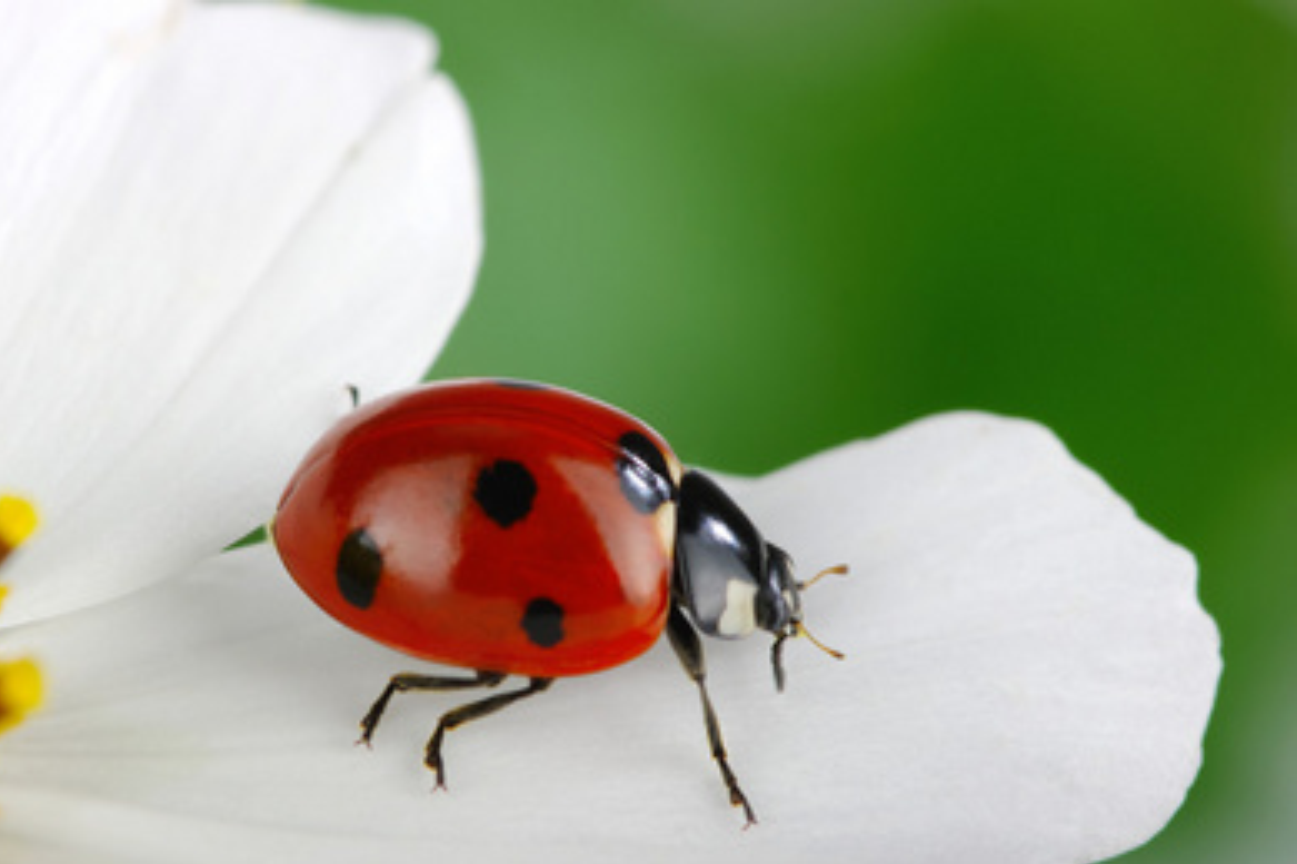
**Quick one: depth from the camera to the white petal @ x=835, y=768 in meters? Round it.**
0.05

